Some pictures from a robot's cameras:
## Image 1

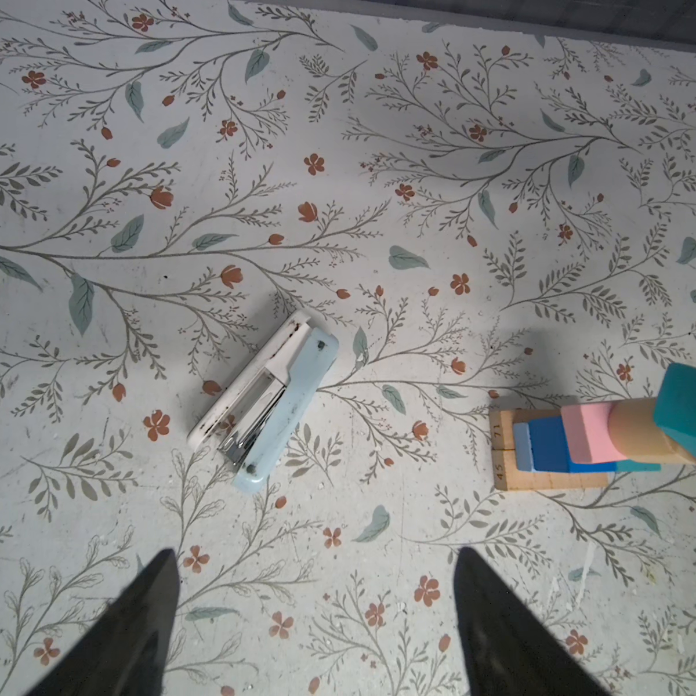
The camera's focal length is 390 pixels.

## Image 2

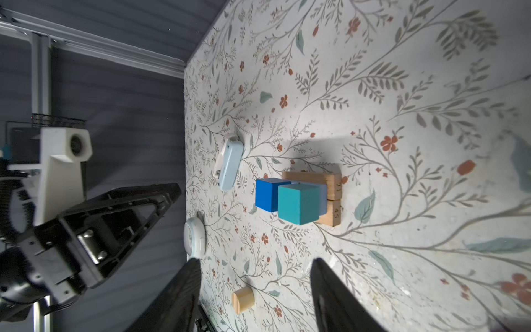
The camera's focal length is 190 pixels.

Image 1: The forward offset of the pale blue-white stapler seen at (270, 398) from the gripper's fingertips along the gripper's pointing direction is 136 millimetres.
